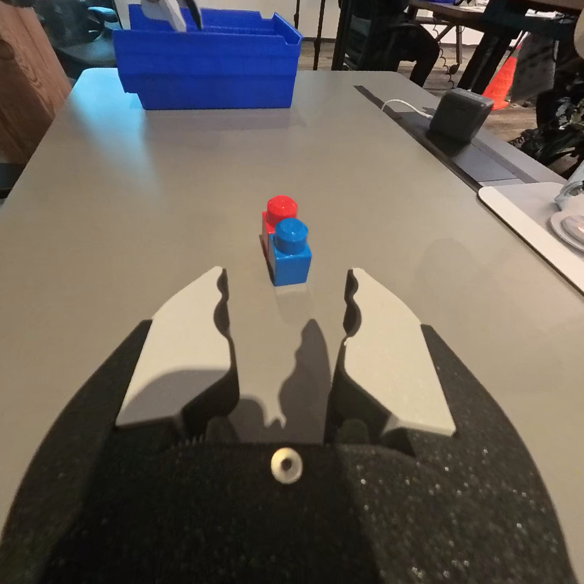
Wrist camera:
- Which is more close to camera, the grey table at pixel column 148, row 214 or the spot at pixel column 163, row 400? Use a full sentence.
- Of the grey table at pixel column 148, row 214 and the spot at pixel column 163, row 400, the one in front from the camera's view is the spot at pixel column 163, row 400.
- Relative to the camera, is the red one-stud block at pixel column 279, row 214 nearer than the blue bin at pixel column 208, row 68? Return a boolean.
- True
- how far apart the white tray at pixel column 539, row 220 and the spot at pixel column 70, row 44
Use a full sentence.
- Measured point to point, the white tray at pixel column 539, row 220 and the spot at pixel column 70, row 44 are 108.1 in apart.
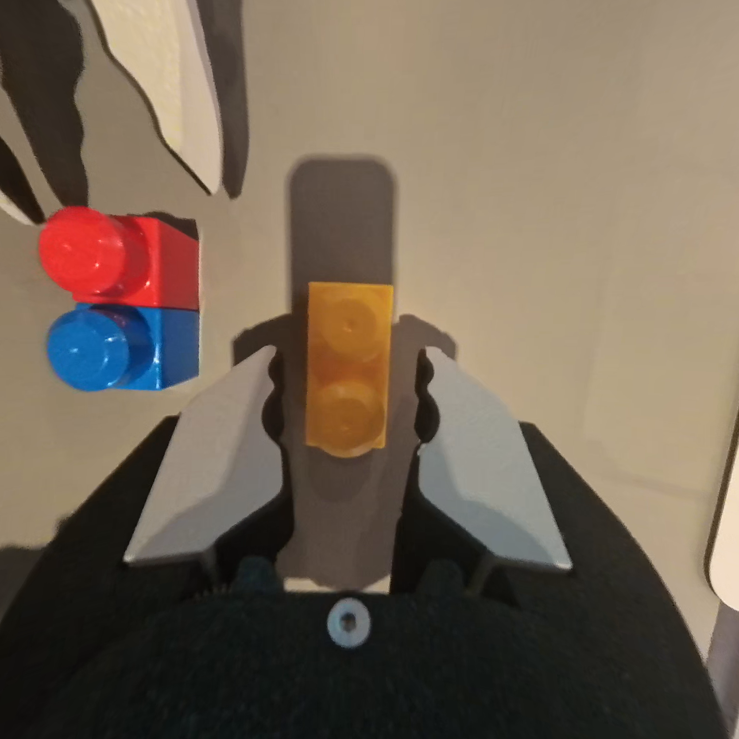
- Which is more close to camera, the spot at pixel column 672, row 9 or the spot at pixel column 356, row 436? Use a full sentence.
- Of the spot at pixel column 672, row 9 and the spot at pixel column 356, row 436, the one in front from the camera's view is the spot at pixel column 356, row 436.
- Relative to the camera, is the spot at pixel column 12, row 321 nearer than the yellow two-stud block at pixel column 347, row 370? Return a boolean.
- False
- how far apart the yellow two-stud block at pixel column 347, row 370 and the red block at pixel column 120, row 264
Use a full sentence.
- Measured point to point, the yellow two-stud block at pixel column 347, row 370 and the red block at pixel column 120, row 264 are 3.1 in apart.
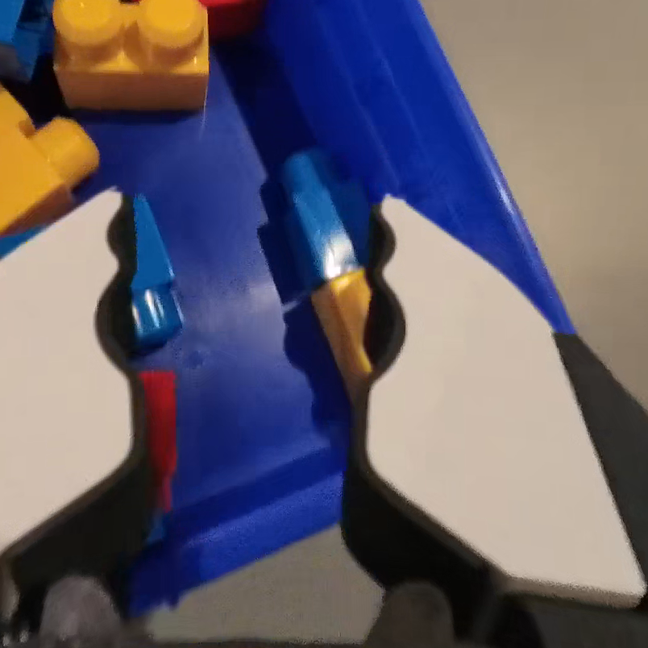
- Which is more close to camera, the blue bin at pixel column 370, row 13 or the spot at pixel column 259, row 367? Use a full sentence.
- Of the blue bin at pixel column 370, row 13 and the spot at pixel column 259, row 367, the one in front from the camera's view is the blue bin at pixel column 370, row 13.
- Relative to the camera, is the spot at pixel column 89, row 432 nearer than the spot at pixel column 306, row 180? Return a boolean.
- True
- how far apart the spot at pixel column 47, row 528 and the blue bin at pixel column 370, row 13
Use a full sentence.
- Measured point to point, the spot at pixel column 47, row 528 and the blue bin at pixel column 370, row 13 are 8.6 in apart.
